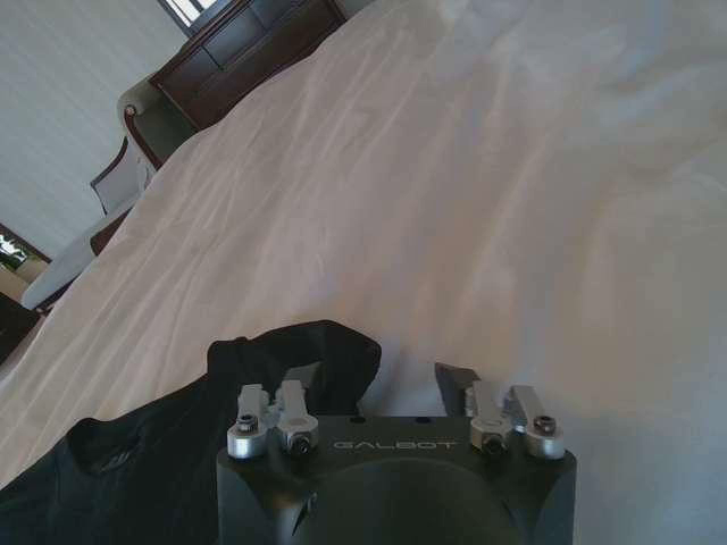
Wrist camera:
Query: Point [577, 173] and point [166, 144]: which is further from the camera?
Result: Point [166, 144] is farther.
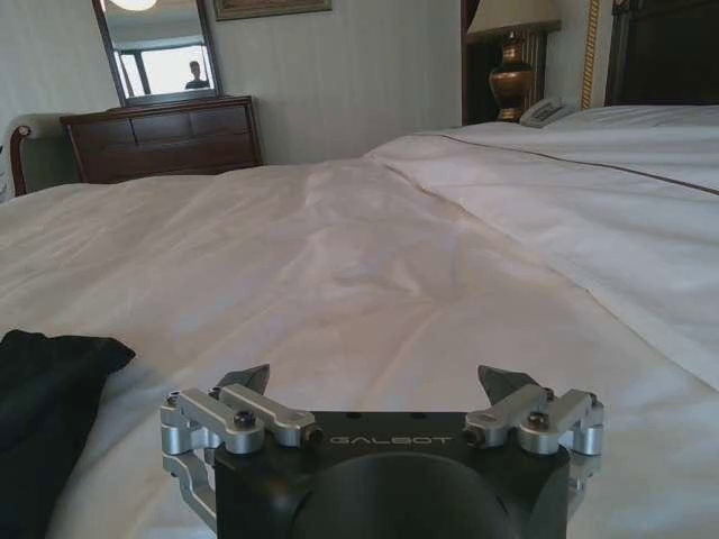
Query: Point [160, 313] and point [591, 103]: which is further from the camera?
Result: Point [591, 103] is farther.
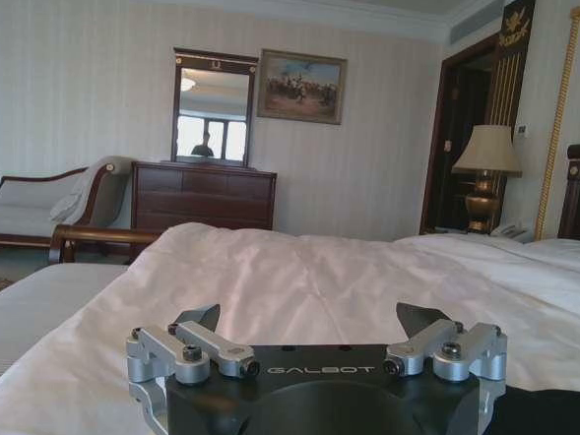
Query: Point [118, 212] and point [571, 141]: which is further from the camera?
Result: Point [118, 212] is farther.
